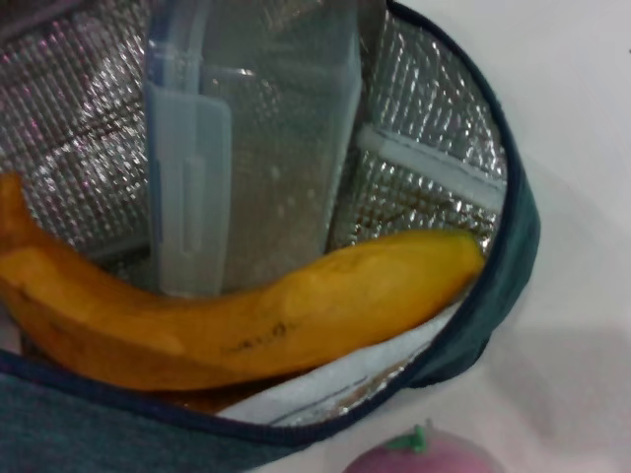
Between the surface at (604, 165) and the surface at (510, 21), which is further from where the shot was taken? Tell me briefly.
The surface at (510, 21) sits farther back.

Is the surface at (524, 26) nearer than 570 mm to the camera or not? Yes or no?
yes

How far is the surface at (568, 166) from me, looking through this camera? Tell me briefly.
Roughly 304 mm from the viewpoint.

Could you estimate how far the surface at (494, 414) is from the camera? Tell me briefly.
Around 267 mm.

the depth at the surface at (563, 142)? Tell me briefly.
The depth is 311 mm.

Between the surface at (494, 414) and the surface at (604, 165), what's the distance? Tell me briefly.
They're about 136 mm apart.

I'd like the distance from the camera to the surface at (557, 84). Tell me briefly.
About 329 mm from the camera.

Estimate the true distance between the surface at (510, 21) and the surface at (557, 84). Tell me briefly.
Estimated: 54 mm.

